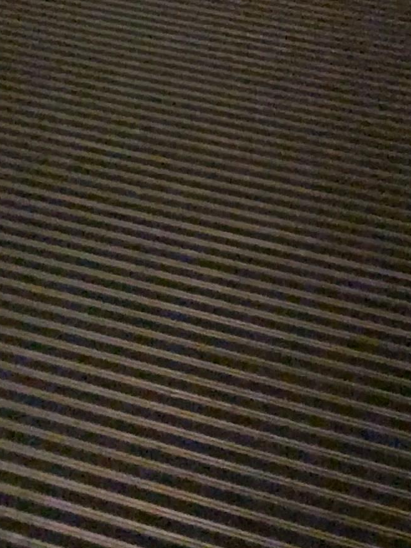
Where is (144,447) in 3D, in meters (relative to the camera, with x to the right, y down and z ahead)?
(-0.09, 0.25, 1.47)

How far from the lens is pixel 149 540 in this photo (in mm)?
1370

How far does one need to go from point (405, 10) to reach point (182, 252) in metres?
0.96

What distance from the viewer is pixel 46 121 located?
75.9 inches

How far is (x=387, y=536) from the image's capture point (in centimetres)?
141

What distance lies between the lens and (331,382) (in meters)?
1.57

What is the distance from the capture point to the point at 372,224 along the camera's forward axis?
1.81 metres

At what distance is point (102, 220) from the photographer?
176cm

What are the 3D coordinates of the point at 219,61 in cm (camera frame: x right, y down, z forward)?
(3, -45, 211)

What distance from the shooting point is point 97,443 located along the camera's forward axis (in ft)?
4.80

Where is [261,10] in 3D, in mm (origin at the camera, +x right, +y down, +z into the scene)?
(130, -602, 2250)

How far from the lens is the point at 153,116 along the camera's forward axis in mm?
1965

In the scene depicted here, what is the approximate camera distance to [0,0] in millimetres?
2191
